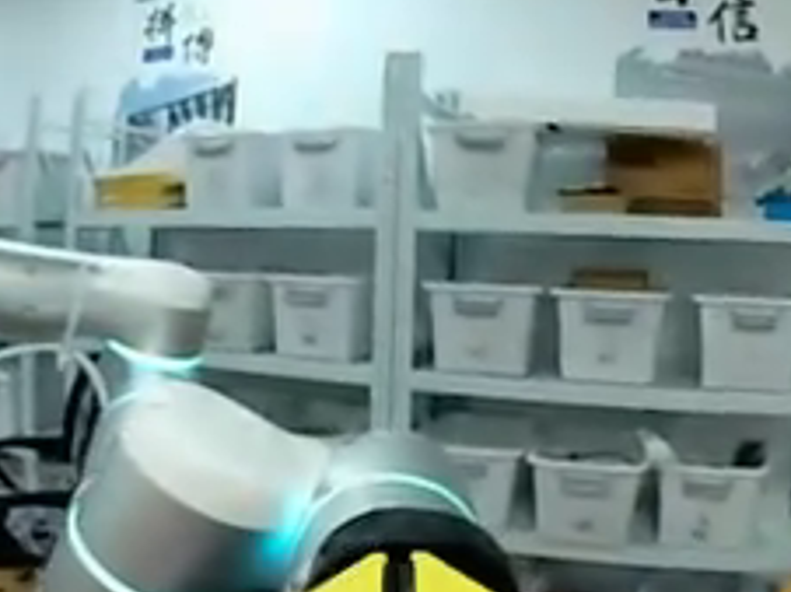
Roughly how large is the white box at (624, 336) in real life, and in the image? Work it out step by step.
Physical size ≈ 24.4 cm
Edge pixels: (563, 334), (661, 338)
Apparent size = sqrt((661 - 563)^2 + (338 - 334)^2) = 98 px
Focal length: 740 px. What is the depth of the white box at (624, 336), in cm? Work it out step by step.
Distance from the camera = focal length * physical size / apparent size = 740 * 24.4 / 98 = 184.2 cm
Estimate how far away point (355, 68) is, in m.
2.519
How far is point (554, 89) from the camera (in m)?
2.284
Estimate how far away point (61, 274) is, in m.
0.644
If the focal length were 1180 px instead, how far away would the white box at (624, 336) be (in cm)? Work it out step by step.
Distance from the camera = focal length * physical size / apparent size = 1180 * 24.4 / 98 = 293.8 cm
